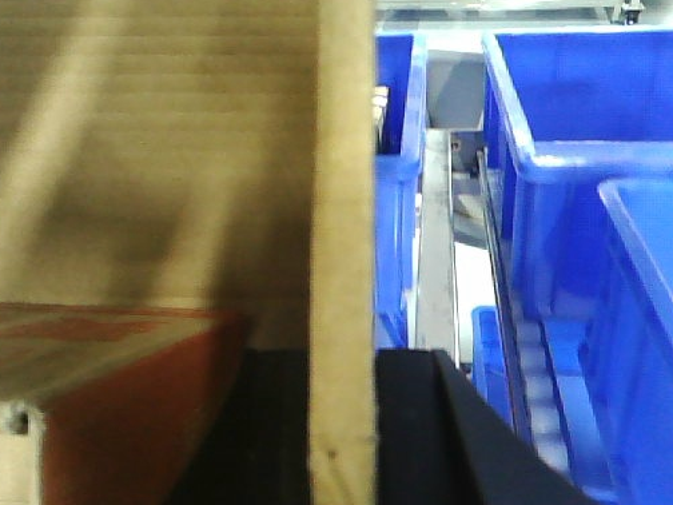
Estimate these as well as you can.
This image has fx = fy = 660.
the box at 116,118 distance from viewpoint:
25.7 centimeters.
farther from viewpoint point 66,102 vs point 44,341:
Point 66,102.
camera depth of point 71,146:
26.1 centimeters.
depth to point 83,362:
14.7 centimeters.
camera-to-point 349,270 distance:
7.8 centimeters.
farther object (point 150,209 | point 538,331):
Point 538,331.
